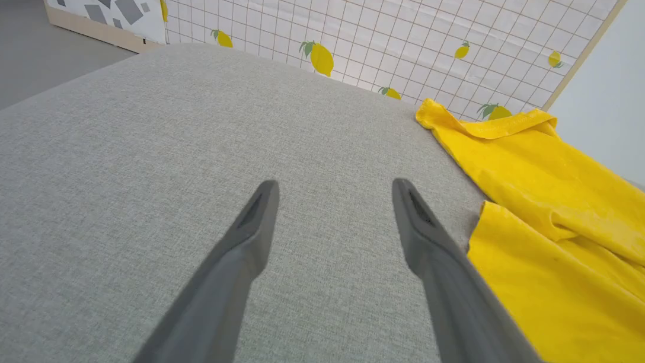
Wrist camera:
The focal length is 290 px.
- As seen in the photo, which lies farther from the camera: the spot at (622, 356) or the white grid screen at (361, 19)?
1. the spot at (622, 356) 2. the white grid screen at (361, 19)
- 2
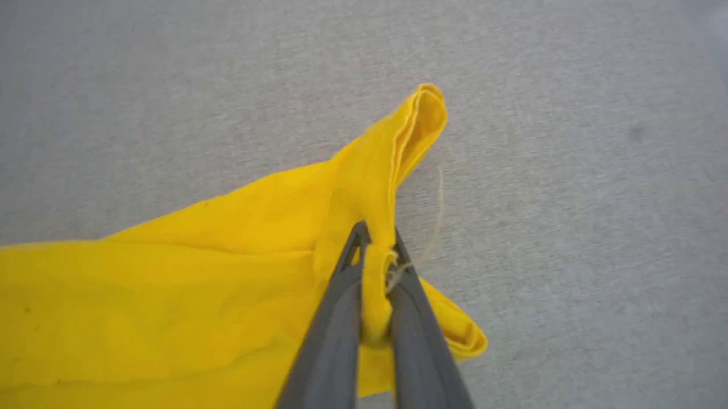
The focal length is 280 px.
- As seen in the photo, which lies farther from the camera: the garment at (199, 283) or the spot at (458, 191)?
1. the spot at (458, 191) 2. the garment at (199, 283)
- 1
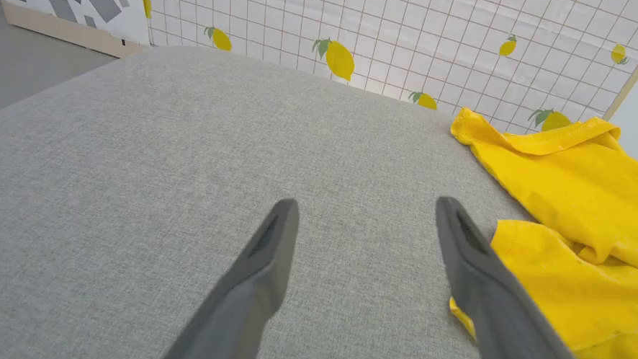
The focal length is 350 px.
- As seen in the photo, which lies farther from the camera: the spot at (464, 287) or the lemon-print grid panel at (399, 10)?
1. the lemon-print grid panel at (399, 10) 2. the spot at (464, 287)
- 1
